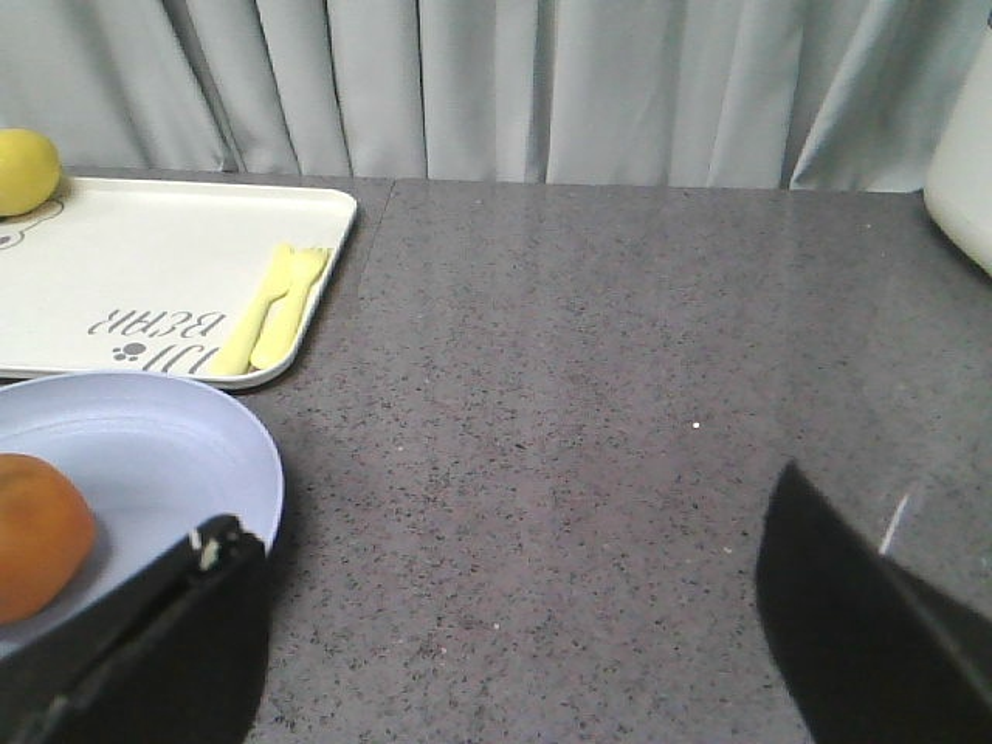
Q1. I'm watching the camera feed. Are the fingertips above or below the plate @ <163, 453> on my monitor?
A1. below

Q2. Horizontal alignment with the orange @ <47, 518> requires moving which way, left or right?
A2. left

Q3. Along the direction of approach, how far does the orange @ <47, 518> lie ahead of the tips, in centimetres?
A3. 18.3

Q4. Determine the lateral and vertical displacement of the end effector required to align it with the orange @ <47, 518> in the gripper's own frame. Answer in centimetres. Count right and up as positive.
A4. -19.3, -11.0

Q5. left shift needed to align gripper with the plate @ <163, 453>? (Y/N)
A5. Y

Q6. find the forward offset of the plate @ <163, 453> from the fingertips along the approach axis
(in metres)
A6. 0.272

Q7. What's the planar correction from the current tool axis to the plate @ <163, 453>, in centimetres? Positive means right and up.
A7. -18.3, -12.6

